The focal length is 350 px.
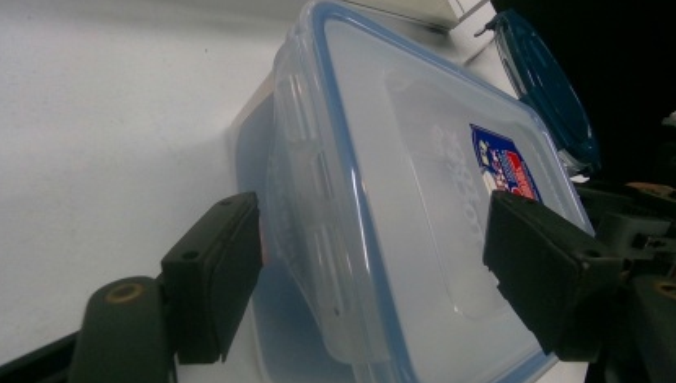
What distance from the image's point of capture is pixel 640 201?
0.250 metres

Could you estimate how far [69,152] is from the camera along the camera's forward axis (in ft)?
0.353

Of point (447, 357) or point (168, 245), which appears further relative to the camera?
point (168, 245)

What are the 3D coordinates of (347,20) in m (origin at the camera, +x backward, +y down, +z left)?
(-0.107, -0.052, -0.003)

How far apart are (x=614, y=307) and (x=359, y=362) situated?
0.161ft

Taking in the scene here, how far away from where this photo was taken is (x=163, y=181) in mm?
123

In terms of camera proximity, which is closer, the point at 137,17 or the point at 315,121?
the point at 315,121

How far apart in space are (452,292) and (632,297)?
39mm

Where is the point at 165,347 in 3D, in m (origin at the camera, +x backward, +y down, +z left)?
(-0.049, 0.022, 0.024)

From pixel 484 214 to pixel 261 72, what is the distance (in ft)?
0.400

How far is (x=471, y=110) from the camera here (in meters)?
0.144

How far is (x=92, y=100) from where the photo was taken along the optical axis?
117 millimetres

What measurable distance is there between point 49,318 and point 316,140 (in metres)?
0.083

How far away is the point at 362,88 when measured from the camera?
0.100 metres

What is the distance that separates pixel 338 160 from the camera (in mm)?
83

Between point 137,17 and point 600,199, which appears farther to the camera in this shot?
point 600,199

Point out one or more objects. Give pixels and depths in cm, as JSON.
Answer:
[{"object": "box", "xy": [401, 199], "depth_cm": 9.3}]

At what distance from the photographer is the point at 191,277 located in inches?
2.42
